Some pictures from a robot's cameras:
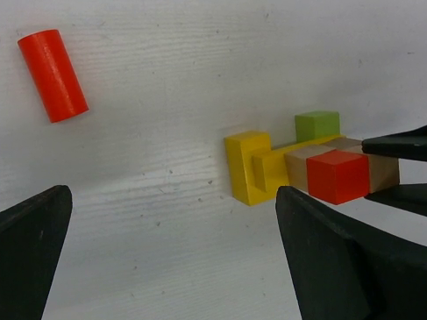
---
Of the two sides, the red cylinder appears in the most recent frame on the left.
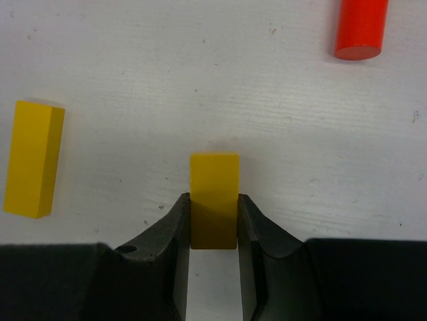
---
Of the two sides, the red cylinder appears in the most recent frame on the right.
